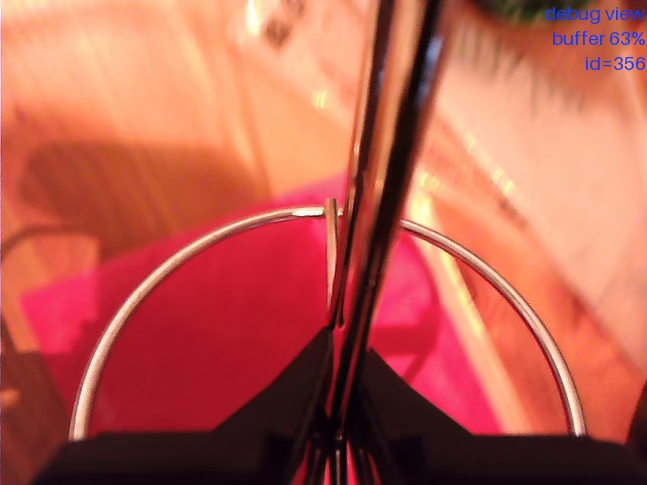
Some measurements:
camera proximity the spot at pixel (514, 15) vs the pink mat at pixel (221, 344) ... the pink mat at pixel (221, 344)
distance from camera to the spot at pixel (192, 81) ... 7.7 inches
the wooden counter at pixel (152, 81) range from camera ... 7.6 inches
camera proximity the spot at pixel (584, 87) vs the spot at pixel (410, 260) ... the spot at pixel (410, 260)
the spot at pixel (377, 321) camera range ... 7.9 inches
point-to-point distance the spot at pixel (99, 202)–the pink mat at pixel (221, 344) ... 2.9 inches
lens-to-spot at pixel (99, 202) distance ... 7.2 inches
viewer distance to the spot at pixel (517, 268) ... 8.7 inches
